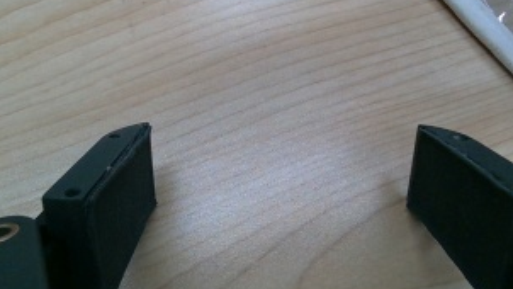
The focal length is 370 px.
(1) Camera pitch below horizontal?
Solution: 65 deg
